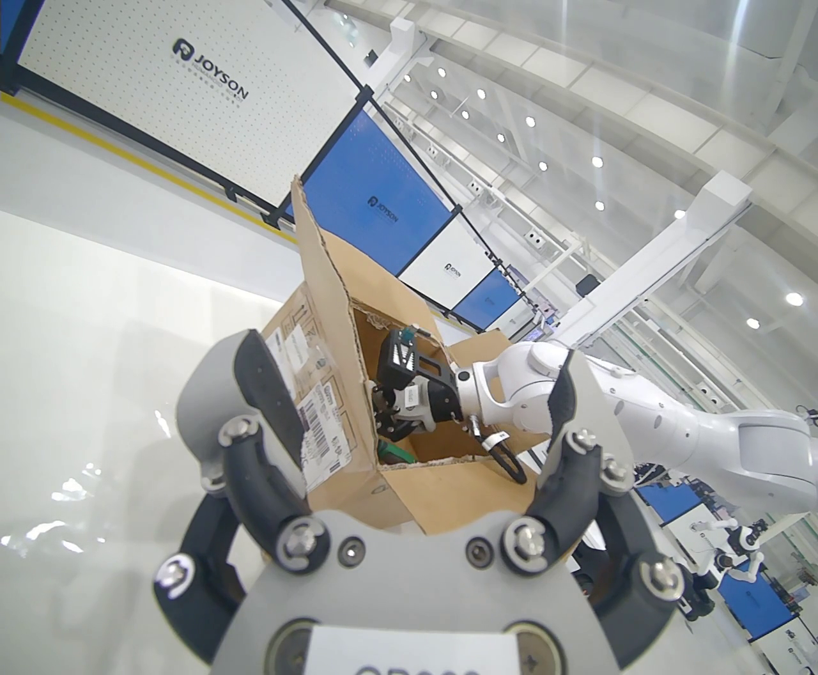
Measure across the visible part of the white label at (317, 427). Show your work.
Real size ≈ 7.5 cm
Opposite edges: (309, 393), (330, 475)
Apparent size = √((330 - 309)² + (475 - 393)²) = 85 px
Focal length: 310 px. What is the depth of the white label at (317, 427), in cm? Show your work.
Distance = focal length · real size / apparent size = 310 · 7.5 / 85 = 27.4 cm
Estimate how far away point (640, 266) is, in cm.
606.6
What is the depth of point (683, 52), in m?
4.334
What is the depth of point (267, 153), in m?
1.962
